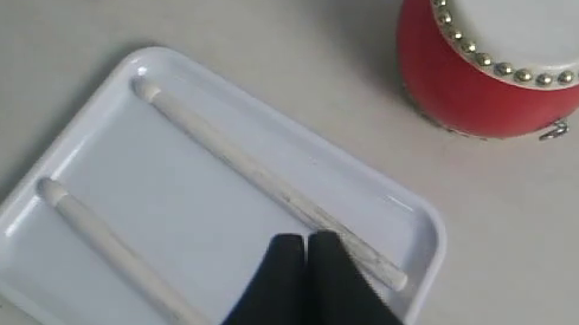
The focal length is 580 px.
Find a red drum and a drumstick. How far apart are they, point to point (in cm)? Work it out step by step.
Red drum: at (513, 19), depth ≈ 35.4 cm
Drumstick: at (294, 202), depth ≈ 40.5 cm
Difference in the image plane ≈ 17.8 cm
Depth difference = 40.5 - 35.4 = 5.1 cm
Total distance = √(difference in the image plane² + depth difference²) = √(17.8² + 5.1²) = 18.5 cm
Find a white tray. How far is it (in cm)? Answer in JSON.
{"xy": [201, 226], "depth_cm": 39.5}
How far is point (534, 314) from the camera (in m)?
0.390
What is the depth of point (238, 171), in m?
0.412
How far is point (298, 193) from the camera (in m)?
0.408
